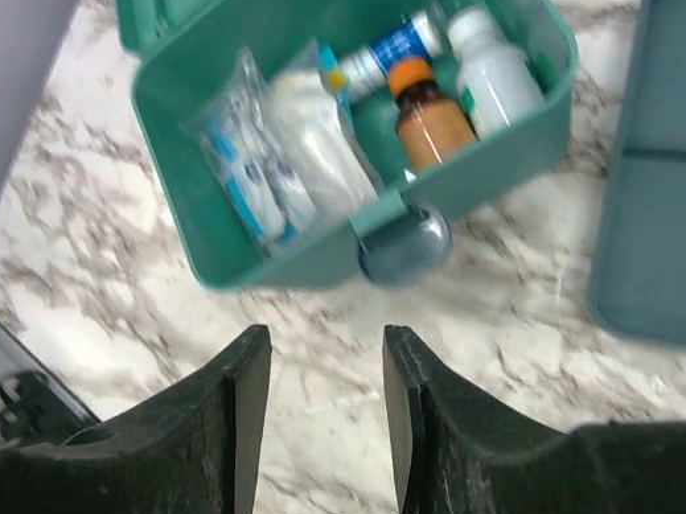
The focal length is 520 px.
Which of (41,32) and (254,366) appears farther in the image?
(41,32)

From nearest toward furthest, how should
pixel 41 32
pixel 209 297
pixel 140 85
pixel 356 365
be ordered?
pixel 140 85, pixel 356 365, pixel 209 297, pixel 41 32

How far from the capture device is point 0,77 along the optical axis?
1.763ft

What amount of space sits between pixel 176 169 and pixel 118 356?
0.23 meters

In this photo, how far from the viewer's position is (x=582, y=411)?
12.16 inches

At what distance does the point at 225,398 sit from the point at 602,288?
0.28 m

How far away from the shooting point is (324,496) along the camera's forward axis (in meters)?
0.38

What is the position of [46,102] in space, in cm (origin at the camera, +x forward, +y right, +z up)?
(54.1, -30.6, 16.0)

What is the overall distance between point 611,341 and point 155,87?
1.042 ft

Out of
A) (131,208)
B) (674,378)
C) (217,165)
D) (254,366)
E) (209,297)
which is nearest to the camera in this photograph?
(254,366)

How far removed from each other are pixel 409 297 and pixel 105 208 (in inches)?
12.18

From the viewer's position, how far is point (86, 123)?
512 millimetres

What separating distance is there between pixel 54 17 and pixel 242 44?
345 mm

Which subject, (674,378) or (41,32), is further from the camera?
(41,32)

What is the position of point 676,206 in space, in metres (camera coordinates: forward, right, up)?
(0.297, 0.193, 0.029)

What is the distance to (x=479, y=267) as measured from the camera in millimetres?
343

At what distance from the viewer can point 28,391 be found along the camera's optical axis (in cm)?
50.1

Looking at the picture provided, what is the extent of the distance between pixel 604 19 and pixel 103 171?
0.43m

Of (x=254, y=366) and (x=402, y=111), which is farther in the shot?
(x=402, y=111)

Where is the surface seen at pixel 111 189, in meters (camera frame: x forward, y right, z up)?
(0.491, -0.217, 0.063)

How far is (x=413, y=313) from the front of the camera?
359mm

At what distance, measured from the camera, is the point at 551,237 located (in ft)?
1.07

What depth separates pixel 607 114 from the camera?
0.32m
